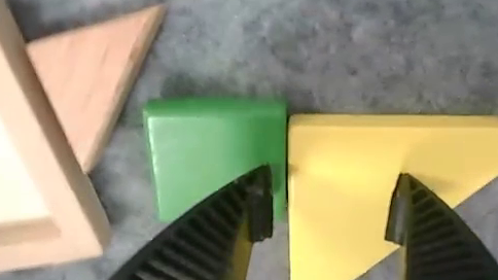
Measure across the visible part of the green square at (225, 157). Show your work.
True span ≈ 3.4 cm
Edges: (150, 159), (285, 156)
Apparent span = √((285 - 150)² + (159 - 156)²) = 135 px
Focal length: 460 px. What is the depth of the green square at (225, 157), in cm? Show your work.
Distance from the camera = focal length × true span / apparent span = 460 × 3.4 / 135 = 11.6 cm
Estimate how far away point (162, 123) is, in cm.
11.4
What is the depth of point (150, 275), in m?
0.086
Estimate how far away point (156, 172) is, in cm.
12.1
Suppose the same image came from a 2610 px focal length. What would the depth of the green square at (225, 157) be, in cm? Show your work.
Distance from the camera = focal length × true span / apparent span = 2610 × 3.4 / 135 = 65.7 cm
